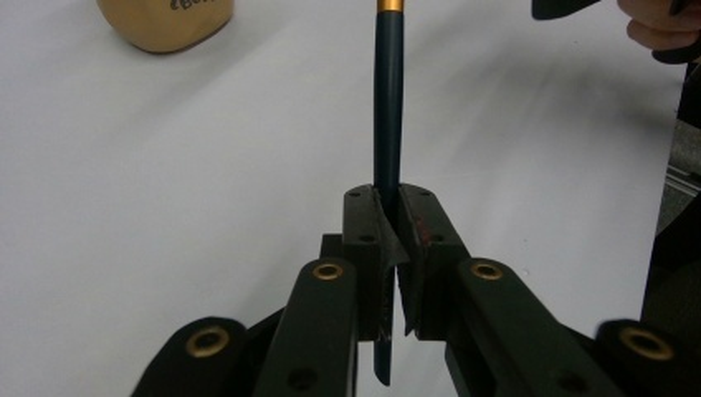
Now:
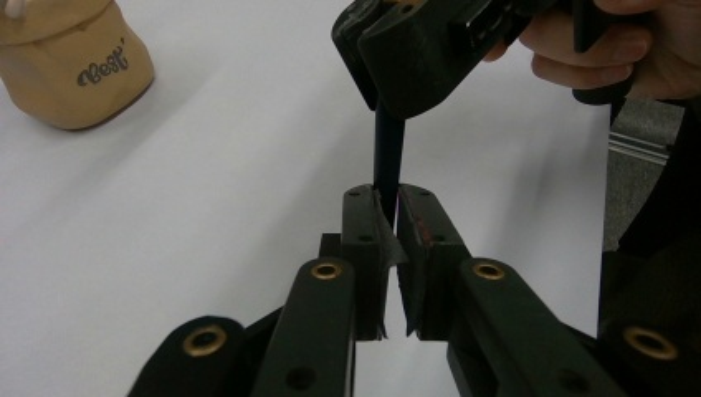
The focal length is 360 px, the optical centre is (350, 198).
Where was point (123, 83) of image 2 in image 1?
[208, 13]
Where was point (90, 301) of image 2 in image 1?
[163, 216]
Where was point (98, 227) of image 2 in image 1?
[173, 149]
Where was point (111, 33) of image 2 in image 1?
out of view
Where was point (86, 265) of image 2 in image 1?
[161, 182]
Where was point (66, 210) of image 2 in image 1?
[144, 128]
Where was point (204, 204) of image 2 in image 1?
[276, 144]
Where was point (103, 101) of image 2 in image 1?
[187, 28]
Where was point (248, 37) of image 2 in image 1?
out of view
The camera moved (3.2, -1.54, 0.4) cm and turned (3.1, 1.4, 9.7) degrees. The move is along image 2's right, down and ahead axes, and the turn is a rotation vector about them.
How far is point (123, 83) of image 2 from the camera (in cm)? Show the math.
Same point in image 1: (208, 13)
Lens distortion: small
Corrected for the turn = (208, 13) rotated by (-3.1, -1.4, -9.7) degrees = (174, 62)
Disparity in x = 174 - 123 = 51 px
Pixels from centre = 174 - 350 = -176 px
Depth = (focal length · move right - pixels from centre · move ahead) / disparity = (360 · 3.2 - (-176) · 0.4) / 51 = (1152 - (-70.4)) / 51 = 1222.4 / 51 = 24.0 cm
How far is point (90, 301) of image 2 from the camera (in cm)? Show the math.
Same point in image 1: (163, 216)
Lens distortion: small
Corrected for the turn = (163, 216) rotated by (-3.1, -1.4, -9.7) degrees = (158, 269)
Disparity in x = 158 - 90 = 68 px
Pixels from centre = 158 - 350 = -192 px
Depth = (focal length · move right - pixels from centre · move ahead) / disparity = (360 · 3.2 - (-192) · 0.4) / 68 = (1152 - (-76.8)) / 68 = 1228.8 / 68 = 18.1 cm
